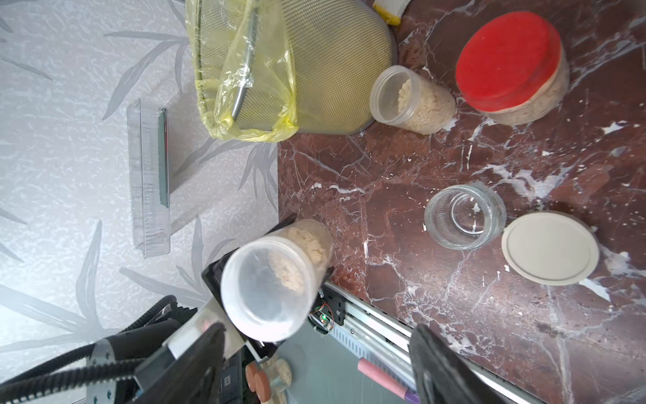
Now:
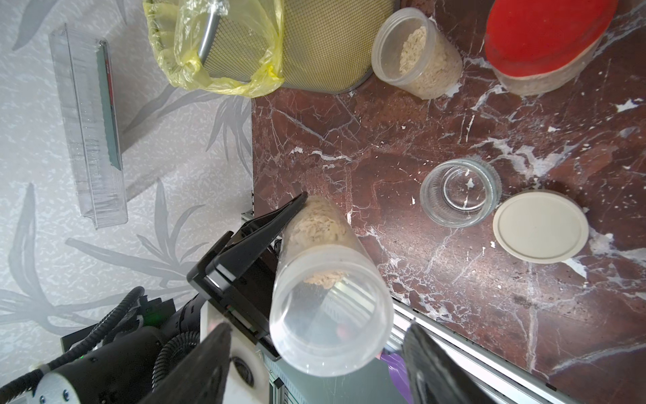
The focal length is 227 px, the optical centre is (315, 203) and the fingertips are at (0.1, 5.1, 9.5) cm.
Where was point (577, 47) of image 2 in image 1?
[534, 84]
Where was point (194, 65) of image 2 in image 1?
[228, 122]
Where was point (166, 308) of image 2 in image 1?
[190, 313]
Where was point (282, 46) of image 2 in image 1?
[295, 102]
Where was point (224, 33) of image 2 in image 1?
[251, 98]
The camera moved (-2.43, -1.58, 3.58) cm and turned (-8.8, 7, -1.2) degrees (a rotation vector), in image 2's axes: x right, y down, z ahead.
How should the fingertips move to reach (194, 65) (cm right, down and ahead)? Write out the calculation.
Same point in image 1: (228, 122)
Lens distortion: small
With the camera's turn undone = (228, 122) rotated by (8.8, -7, 1.2) degrees = (189, 71)
Parallax in y = 71 - 65 = 6 px, too small to triangulate
Depth ≈ 22.2 cm
Right of the camera ≈ -11.8 cm
Down from the camera ≈ -12.6 cm
From the fingertips = (right, down, depth) - fingertips = (-11.8, -12.6, 22.2) - (0.1, 5.1, 9.5) = (-11.9, -17.7, 12.7) cm
Between the fingers? no
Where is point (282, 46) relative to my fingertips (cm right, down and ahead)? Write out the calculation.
Same point in image 1: (295, 102)
Lens distortion: small
With the camera's turn undone = (295, 102) rotated by (8.8, -7, 1.2) degrees = (266, 53)
Parallax in x = 266 - 282 = -16 px
Pixels from centre = 266 - 315 = -49 px
Depth = (focal length × move right - pixels from centre × move ahead) / parallax = (227 × (-2.43) - (-49) × 3.58) / (-16) = (-551.61 - (-175.42)) / (-16) = -376.19 / (-16) = 23.5 cm
Right of the camera ≈ -3.4 cm
Down from the camera ≈ -15.1 cm
From the fingertips = (right, down, depth) - fingertips = (-3.4, -15.1, 23.5) - (0.1, 5.1, 9.5) = (-3.5, -20.2, 14.0) cm
Between the fingers? no
